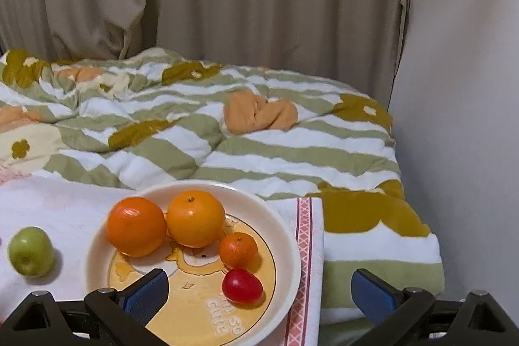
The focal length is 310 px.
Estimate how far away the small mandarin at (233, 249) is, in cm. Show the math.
Physical span ≈ 3.7 cm
Endpoints: (218, 249), (258, 251)
Span in pixels = √((258 − 218)² + (251 − 249)²) = 40 px
Distance from the camera = focal length × physical span ÷ span in pixels = 310 × 3.7 ÷ 40 = 28.7 cm
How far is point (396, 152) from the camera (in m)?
1.097
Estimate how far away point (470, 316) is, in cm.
6.6
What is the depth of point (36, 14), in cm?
103.5
